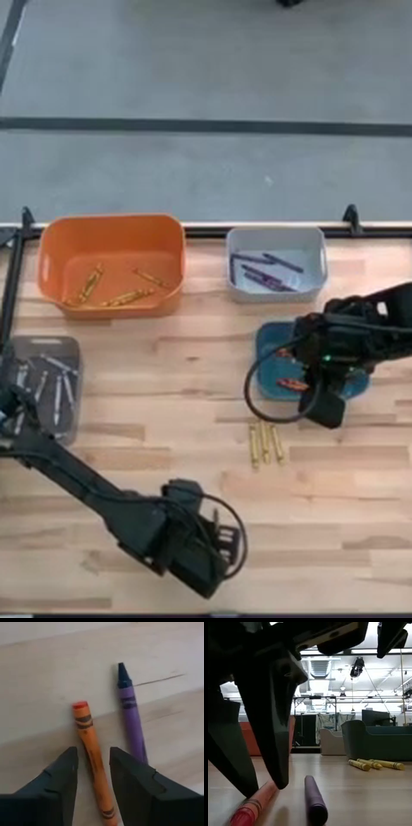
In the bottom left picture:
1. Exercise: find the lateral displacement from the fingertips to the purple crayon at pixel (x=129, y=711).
2.0 centimeters to the right
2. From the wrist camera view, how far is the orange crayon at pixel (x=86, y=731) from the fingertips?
1.6 centimeters
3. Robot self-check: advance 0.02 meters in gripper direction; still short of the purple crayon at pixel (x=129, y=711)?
no
